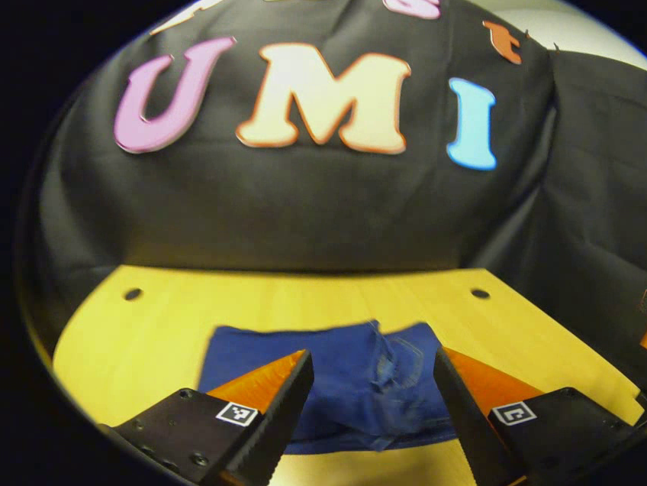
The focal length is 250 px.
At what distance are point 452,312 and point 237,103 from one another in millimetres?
614

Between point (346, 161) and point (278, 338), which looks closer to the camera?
point (278, 338)

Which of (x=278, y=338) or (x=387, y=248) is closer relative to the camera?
(x=278, y=338)

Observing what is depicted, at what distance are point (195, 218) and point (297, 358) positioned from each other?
1.419ft

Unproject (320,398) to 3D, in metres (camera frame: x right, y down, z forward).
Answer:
(-0.014, 0.187, 0.213)

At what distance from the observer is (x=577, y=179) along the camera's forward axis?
1.413ft

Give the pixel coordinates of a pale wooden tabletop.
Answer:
[140,341]

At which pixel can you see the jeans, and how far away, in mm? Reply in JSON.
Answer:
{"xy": [346, 379], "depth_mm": 244}

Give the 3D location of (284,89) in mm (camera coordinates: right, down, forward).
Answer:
(-92, -322, 372)

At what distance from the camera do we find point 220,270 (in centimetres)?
53.1

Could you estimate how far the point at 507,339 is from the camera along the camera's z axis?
1.008 ft

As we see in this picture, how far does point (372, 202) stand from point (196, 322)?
0.426 m

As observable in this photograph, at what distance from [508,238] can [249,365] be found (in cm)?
71.5

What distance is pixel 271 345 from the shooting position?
1.036 feet

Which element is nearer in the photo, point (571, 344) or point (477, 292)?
point (571, 344)

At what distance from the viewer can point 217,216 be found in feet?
1.512

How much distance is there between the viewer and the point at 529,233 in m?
0.543

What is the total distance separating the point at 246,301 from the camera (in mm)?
437

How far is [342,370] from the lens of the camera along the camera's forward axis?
0.259 metres
